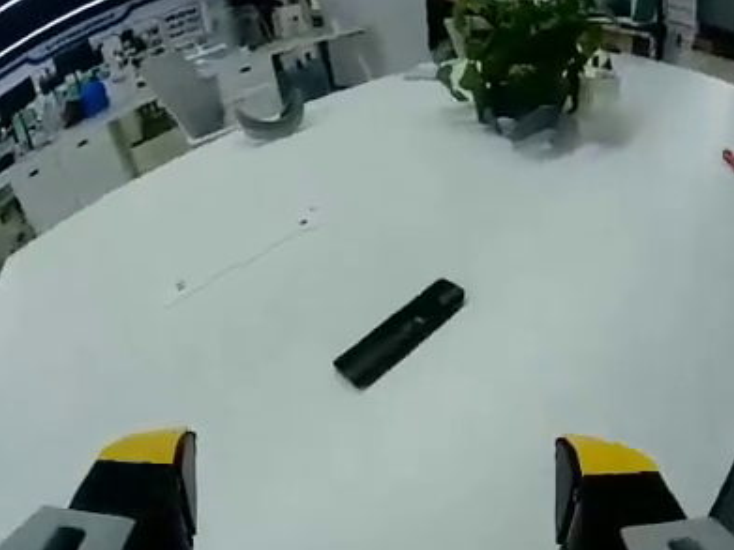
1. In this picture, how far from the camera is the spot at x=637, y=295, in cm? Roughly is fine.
Roughly 36 centimeters.
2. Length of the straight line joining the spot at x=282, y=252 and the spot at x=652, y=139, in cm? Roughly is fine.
Best guess: 73 centimeters.
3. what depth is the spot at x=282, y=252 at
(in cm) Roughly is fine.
Looks like 54 centimeters.
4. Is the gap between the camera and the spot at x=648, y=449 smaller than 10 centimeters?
no
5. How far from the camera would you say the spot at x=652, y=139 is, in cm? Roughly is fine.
Roughly 61 centimeters.
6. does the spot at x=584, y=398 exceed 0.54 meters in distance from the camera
no
